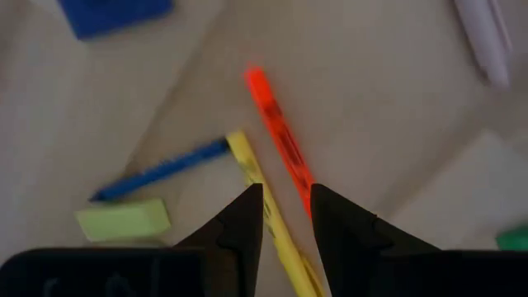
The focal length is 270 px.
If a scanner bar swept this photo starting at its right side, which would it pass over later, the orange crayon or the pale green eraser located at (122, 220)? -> the pale green eraser
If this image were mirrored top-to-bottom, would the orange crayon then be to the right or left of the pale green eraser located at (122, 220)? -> right
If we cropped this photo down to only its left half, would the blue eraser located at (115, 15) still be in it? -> yes
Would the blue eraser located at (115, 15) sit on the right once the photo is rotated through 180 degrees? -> yes
